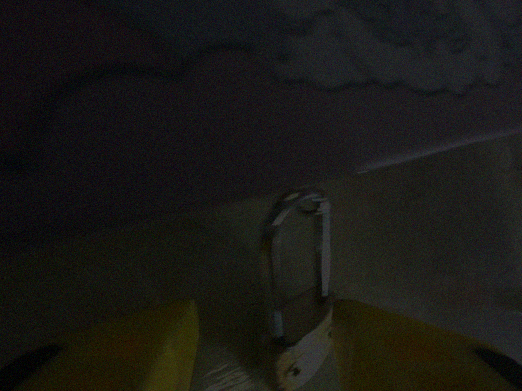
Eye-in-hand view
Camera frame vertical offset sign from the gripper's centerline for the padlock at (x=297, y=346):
Down
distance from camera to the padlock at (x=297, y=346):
0.093 m
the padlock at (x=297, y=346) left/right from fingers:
0.010 m right
